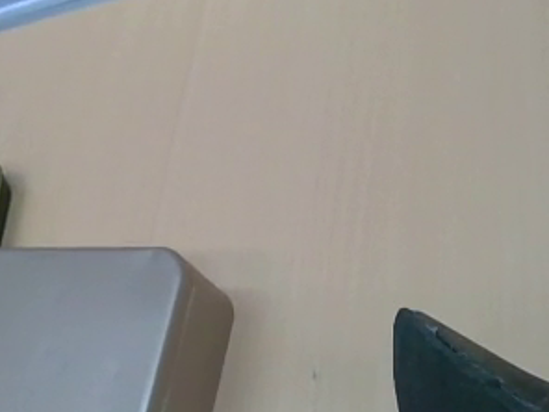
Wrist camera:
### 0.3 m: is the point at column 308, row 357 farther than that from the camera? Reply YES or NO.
YES

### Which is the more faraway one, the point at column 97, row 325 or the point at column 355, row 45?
point at column 355, row 45

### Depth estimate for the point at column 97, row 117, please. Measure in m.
0.623

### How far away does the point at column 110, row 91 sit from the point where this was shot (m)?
0.634

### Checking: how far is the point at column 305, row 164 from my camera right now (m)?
0.506

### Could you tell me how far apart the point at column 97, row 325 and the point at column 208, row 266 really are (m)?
0.100

